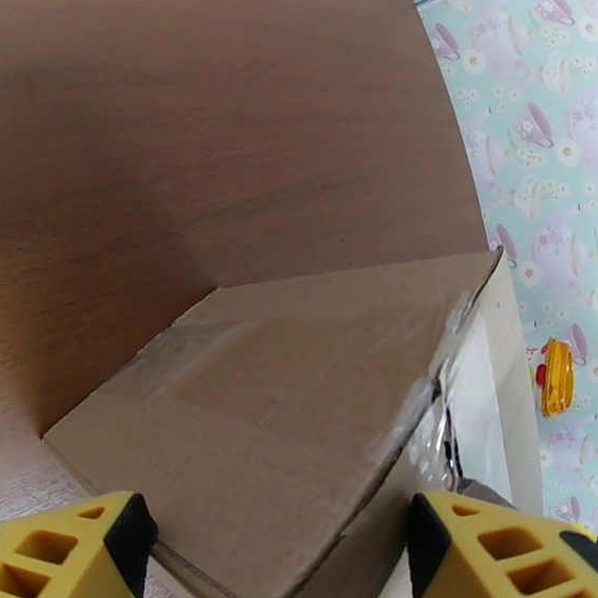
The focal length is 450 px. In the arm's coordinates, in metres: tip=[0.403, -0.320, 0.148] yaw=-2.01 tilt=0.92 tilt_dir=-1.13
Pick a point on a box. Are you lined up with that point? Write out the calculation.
Box: at (263, 421)
Where the gripper would land if lowered straight down: (291, 508)
Error right in the image ≈ 0.009 m (measured parallel to the ground, though from here the point appears left of the landing spot)
Error up in the image ≈ 0.018 m
Image right, in the arm's axes = (cos(yaw), sin(yaw)) = (cos(-2.01), sin(-2.01)) = (-0.425, -0.905)
Image up, in the arm's axes = (-sin(yaw), cos(yaw)) = (0.905, -0.425)
Move = error right × image right + error up × image up = 0.009 × (-0.425, -0.905) + 0.018 × (0.905, -0.425) = (0.012, -0.016) m
New position = tip + move = (0.403, -0.320) + (0.012, -0.016) = (0.415, -0.336) m
Distance to move = √(0.012² + (-0.016)²) = 0.02000 m
Lined up (within 0.02 m)? 0.02000 ≥ 0.02, so no
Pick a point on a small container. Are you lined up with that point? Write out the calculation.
Small container: at (552, 371)
Where the gripper would land if lowered straight down: (291, 508)
Error right in the image ≈ 0.444 m
Error up in the image ≈ 0.017 m
Image right, in the arm's axes = (cos(yaw), sin(yaw)) = (cos(-2.01), sin(-2.01)) = (-0.425, -0.905)
Image up, in the arm's axes = (-sin(yaw), cos(yaw)) = (0.905, -0.425)
Move = error right × image right + error up × image up = 0.444 × (-0.425, -0.905) + 0.017 × (0.905, -0.425) = (-0.173, -0.409) m
New position = tip + move = (0.403, -0.320) + (-0.173, -0.409) = (0.230, -0.729) m
Distance to move = √((-0.173)² + (-0.409)²) = 0.444 m
Lined up (within 0.02 m)? 0.444 ≥ 0.02, so no
